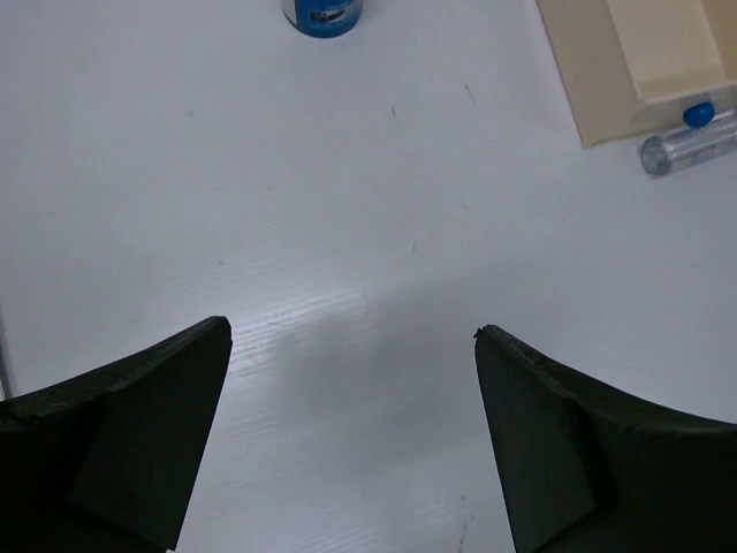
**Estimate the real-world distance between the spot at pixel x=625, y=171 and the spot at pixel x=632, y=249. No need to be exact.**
About 6cm

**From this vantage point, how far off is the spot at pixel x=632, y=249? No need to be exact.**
About 35cm

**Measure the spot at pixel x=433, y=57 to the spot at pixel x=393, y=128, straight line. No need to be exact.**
About 7cm

